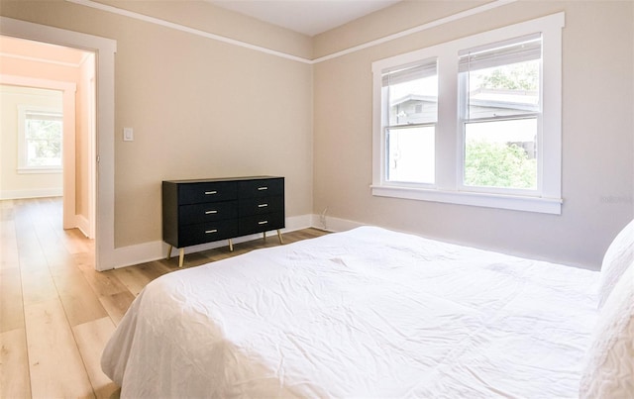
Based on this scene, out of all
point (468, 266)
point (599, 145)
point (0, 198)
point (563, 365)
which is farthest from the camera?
point (0, 198)

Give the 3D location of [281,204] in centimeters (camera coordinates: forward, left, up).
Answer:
(399, 41, -6)

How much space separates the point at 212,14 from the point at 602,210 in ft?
13.2

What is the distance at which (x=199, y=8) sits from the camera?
3.55 metres

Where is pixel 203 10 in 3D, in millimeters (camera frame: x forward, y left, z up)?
(3586, 1193, 1990)

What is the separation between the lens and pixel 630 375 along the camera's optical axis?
537 mm

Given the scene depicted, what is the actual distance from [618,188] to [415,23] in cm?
236

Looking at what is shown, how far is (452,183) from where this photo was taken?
11.0ft

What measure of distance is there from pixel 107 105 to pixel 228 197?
133 centimetres

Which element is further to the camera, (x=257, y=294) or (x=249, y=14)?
(x=249, y=14)

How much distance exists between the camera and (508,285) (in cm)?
129

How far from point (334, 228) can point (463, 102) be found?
2205mm

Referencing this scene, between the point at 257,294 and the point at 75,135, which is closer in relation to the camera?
the point at 257,294

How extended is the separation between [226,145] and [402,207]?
6.94 feet

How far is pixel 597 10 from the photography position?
249 centimetres

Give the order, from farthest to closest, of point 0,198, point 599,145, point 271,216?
point 0,198
point 271,216
point 599,145

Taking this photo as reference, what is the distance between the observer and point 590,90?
255 cm

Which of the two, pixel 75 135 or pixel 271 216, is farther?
pixel 75 135

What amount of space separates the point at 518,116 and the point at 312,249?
232cm

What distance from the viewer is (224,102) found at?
382 centimetres

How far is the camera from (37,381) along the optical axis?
155cm

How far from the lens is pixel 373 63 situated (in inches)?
155

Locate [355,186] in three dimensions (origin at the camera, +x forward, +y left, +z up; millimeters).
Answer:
(4301, -481, 162)
